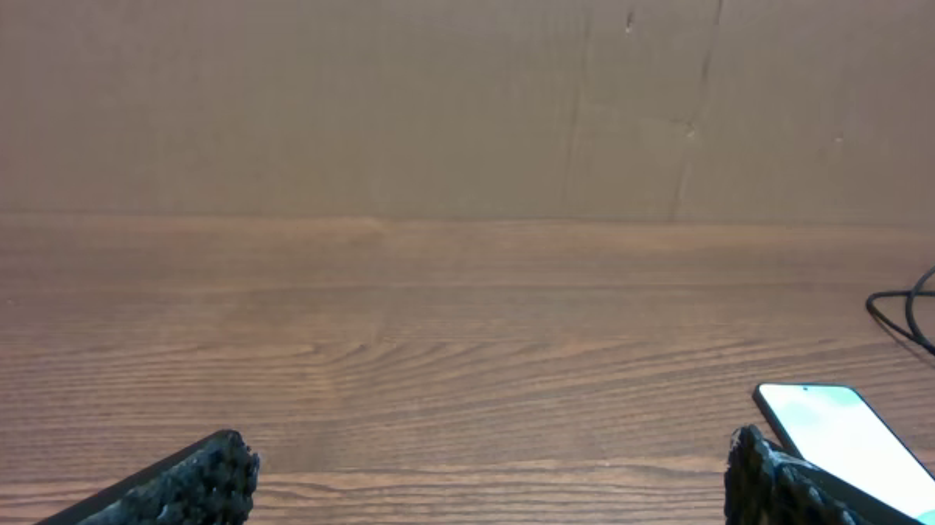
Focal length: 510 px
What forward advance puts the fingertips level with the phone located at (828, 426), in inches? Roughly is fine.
7 in.
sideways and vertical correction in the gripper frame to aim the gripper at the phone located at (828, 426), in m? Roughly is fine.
0.22 m to the right, then 0.16 m down.
